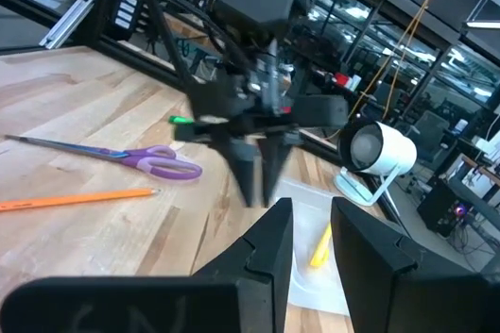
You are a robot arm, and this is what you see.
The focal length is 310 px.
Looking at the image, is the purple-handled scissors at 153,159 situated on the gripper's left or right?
Left for the purple-handled scissors at 153,159.
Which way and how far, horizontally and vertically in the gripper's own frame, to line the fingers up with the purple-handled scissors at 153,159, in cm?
It's 19.0 centimeters left and 8.1 centimeters down.
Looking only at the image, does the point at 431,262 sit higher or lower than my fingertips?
The point at 431,262 is lower in the image.
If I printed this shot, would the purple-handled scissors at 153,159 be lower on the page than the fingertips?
No.
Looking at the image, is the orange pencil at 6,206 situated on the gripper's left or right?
Left for the orange pencil at 6,206.
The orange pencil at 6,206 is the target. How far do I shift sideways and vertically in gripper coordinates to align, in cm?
Move 24.6 centimeters left and 6.6 centimeters down.
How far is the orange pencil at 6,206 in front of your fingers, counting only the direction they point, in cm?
Still 12.6 centimeters.
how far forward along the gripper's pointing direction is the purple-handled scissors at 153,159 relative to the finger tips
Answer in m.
Looks like 0.279 meters.
